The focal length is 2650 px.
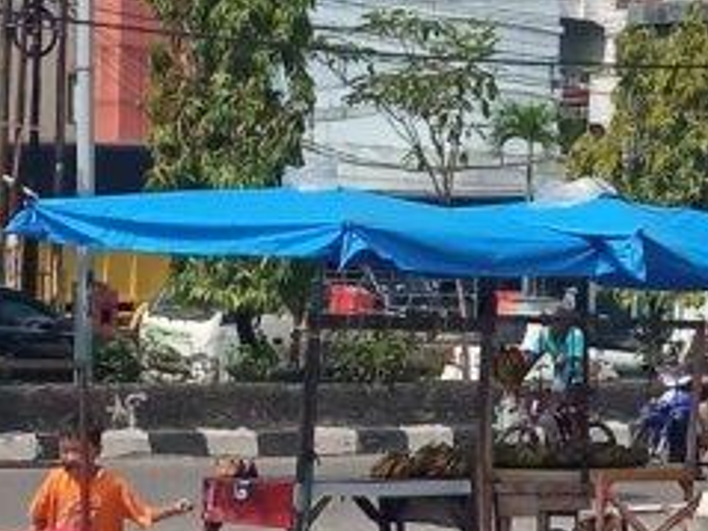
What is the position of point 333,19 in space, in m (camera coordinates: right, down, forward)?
(-0.46, -5.51, 59.63)

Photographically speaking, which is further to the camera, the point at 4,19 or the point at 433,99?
the point at 433,99

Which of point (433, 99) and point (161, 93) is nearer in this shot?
point (161, 93)

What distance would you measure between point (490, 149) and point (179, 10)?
21.4 meters

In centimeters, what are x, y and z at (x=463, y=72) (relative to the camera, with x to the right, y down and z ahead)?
(186, -328, 4511)

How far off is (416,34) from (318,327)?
31.7 m

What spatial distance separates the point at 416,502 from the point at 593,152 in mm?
26632

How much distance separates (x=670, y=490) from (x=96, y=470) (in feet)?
40.0

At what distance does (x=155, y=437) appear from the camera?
27213mm

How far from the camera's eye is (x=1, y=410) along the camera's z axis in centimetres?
2688

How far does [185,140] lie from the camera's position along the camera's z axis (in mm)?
34242

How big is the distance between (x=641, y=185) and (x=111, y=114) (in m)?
18.7

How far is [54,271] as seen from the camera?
4191cm

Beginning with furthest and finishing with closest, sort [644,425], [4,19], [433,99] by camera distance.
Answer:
1. [433,99]
2. [4,19]
3. [644,425]

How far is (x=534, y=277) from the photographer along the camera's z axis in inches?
559

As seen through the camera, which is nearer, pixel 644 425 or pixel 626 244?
pixel 626 244

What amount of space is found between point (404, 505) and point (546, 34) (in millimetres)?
49640

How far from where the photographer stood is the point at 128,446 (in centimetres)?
2696

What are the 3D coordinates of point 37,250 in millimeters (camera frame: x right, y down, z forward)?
(-4860, -226, 41177)

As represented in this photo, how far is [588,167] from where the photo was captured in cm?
4208

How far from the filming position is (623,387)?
1285 inches

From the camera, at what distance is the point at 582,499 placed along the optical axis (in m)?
15.1

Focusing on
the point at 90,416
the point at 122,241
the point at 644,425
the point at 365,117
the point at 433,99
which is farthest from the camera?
the point at 365,117
